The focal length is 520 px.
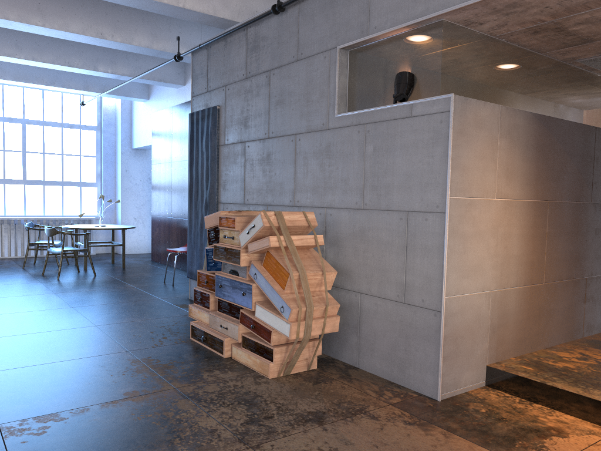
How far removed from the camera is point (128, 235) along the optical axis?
12.4 metres

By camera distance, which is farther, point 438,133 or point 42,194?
point 42,194

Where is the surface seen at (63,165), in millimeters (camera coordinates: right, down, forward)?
(-5928, -1633, 11869)

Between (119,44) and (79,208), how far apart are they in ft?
20.0

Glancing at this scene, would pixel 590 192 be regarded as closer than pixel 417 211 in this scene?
No

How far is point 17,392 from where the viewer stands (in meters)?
3.64

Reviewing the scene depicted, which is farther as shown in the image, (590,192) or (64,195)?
(64,195)

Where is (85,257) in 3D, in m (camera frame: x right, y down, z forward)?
(-4.38, 0.38, 9.59)

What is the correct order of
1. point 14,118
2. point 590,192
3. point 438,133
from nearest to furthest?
1. point 438,133
2. point 590,192
3. point 14,118

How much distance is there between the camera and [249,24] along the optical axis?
224 inches

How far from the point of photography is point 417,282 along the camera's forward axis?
3.82m

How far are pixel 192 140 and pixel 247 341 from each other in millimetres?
3488

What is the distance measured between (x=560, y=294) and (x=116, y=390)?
12.3 feet

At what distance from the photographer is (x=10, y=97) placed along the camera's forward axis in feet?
36.6

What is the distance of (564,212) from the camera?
4.55m

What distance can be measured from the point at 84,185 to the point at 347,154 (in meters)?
9.69

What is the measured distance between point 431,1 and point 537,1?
707mm

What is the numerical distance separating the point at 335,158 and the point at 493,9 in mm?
1705

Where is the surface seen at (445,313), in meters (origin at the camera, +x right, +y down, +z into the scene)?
(0.86, 0.54, 3.66)

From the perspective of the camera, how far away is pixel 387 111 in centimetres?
403

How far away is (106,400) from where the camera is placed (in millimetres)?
3542

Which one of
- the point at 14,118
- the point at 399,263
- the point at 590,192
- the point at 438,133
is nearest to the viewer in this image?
the point at 438,133

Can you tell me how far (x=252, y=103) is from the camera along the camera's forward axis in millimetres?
5672
